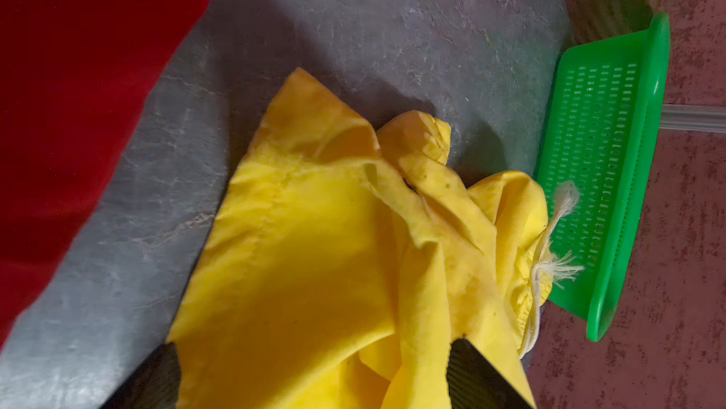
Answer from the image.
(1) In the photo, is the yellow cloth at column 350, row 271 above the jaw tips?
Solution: Yes.
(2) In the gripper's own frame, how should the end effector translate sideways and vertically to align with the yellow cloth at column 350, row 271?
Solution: You'd move 0.7 in to the right and 1.0 in down.
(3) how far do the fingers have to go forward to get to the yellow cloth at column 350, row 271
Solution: Close to 2.3 in.
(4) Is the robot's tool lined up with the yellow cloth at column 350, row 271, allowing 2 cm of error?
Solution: no
